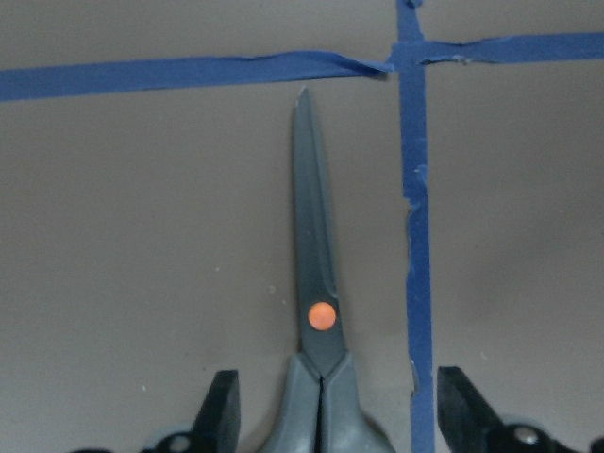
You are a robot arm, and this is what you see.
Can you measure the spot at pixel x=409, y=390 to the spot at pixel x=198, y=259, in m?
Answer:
My estimate is 0.099 m.
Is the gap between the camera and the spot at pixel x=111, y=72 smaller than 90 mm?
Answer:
no
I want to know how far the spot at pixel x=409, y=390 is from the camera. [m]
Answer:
0.178 m or so.
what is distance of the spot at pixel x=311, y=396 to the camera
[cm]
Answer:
It's 16.5 cm away.
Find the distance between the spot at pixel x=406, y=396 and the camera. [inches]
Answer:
7.0 in or so.
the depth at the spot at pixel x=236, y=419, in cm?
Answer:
Close to 14.5 cm.
